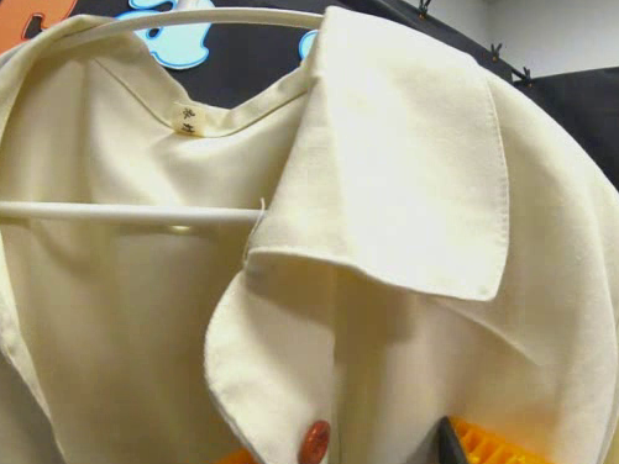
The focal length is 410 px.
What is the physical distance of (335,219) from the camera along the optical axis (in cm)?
9.5

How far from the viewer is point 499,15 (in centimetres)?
209.3

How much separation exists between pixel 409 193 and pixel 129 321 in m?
0.132

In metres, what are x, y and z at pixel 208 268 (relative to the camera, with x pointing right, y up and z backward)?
(-0.041, -0.016, -0.154)

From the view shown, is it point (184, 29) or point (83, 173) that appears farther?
point (184, 29)

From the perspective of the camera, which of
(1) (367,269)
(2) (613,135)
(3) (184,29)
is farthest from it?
(2) (613,135)

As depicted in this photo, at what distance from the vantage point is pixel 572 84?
3.879 ft

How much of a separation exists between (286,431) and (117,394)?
0.368 feet

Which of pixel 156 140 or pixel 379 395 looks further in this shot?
pixel 156 140

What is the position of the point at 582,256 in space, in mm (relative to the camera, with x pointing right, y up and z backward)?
(83, -8, -100)

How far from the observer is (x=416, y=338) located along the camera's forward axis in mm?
112

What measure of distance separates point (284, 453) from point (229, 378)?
0.029 m

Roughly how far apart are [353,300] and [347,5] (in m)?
0.224

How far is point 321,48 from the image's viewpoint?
12.6 cm

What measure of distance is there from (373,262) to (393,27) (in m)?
0.113

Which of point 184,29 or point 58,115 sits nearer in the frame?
point 58,115

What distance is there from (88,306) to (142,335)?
0.096 feet

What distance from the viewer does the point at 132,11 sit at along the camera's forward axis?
2.110 feet

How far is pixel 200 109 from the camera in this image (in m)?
0.186

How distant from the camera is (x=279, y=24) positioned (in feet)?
0.494

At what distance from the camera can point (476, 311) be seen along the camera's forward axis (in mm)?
112

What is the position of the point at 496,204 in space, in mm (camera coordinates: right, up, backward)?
(55, 10, -107)

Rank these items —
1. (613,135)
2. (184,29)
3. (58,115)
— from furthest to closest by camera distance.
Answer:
(613,135) > (184,29) > (58,115)
